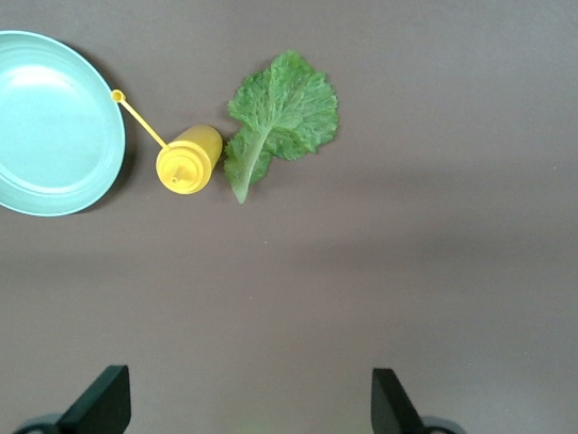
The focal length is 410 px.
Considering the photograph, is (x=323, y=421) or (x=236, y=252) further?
(x=323, y=421)

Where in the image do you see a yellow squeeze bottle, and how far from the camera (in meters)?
[189, 161], 0.345 meters

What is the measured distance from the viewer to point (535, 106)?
0.502 metres

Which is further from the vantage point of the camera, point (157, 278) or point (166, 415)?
point (166, 415)

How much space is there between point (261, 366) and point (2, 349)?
1.186 ft

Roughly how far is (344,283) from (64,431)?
471mm

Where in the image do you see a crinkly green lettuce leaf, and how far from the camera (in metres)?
(282, 114), 0.465 metres

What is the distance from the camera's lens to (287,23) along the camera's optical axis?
0.457m

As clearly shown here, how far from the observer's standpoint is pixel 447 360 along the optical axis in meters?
0.611

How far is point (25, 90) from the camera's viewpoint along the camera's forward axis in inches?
17.85

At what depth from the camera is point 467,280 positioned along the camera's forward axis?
0.571 m

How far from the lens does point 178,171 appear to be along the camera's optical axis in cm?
34.5

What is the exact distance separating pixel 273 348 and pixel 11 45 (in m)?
0.482

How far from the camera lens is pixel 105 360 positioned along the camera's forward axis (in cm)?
57.4

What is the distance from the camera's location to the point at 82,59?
16.75 inches

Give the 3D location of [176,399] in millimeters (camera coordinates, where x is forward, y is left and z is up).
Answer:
(602, 168, -272)

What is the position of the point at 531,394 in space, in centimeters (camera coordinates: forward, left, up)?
(64.2, -38.1, -27.9)

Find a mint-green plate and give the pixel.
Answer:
(29, 123)

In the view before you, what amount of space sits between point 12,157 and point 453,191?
0.536m

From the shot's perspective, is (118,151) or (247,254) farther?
(247,254)
